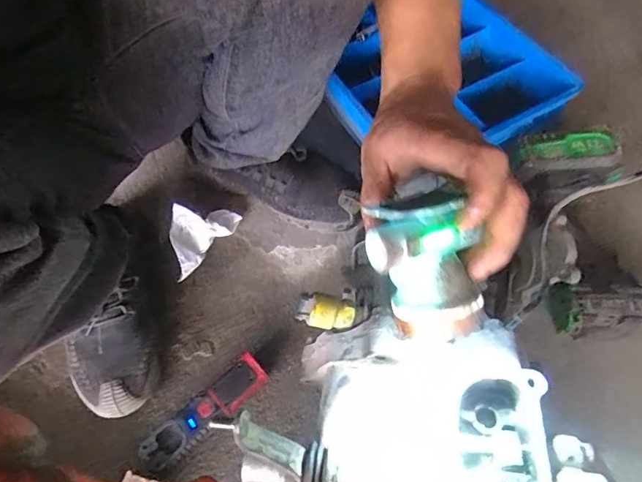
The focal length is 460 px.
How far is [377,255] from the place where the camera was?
26.3 centimetres

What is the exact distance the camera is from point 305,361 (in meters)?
0.441

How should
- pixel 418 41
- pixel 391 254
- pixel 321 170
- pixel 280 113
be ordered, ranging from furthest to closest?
pixel 321 170 → pixel 280 113 → pixel 418 41 → pixel 391 254

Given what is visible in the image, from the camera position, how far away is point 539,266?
0.507 metres

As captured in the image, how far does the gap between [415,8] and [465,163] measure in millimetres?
142

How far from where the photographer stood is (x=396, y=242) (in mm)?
254

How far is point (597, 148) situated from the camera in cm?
56.5

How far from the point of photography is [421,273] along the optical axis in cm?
26.7

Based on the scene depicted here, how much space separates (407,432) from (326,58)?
0.305 meters

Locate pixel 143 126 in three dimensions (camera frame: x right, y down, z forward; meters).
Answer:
(-0.176, -0.114, 0.458)

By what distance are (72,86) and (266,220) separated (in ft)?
0.992

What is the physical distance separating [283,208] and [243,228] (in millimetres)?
69

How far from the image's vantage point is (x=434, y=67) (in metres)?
0.330

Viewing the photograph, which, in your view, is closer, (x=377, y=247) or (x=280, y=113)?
(x=377, y=247)

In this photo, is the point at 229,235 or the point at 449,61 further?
the point at 229,235

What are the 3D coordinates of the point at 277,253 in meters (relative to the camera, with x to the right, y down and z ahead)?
(-0.059, 0.017, 0.621)

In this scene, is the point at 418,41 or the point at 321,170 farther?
the point at 321,170

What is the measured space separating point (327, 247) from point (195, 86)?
283mm

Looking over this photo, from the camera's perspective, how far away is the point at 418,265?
26.8 cm

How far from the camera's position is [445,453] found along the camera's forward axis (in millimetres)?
320

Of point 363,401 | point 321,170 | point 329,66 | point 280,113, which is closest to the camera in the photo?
point 363,401

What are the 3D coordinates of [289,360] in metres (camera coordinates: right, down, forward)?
(-0.037, 0.142, 0.547)

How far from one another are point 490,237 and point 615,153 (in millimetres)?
399
